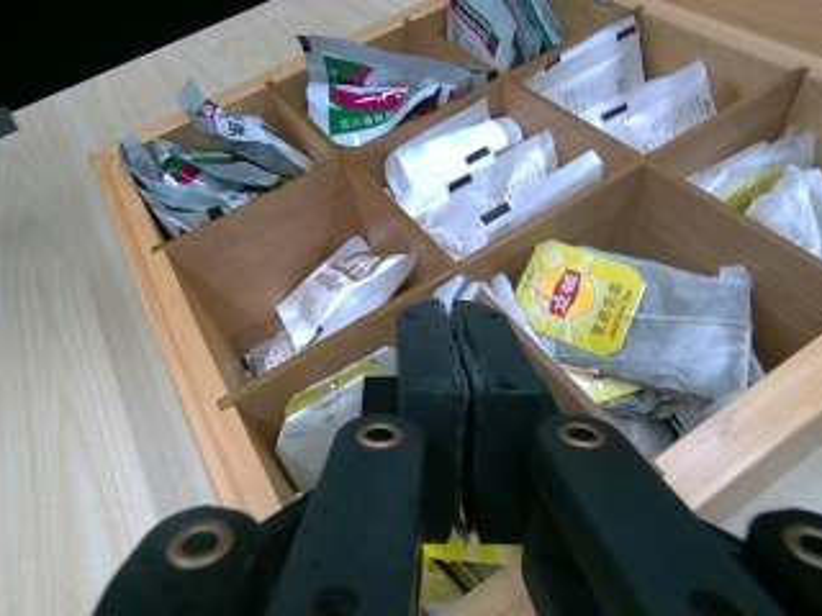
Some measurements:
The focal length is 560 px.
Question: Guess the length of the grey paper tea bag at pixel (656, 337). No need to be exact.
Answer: around 6 cm

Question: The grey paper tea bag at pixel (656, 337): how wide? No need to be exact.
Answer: around 3 cm

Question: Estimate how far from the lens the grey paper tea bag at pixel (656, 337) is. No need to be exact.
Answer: around 15 cm

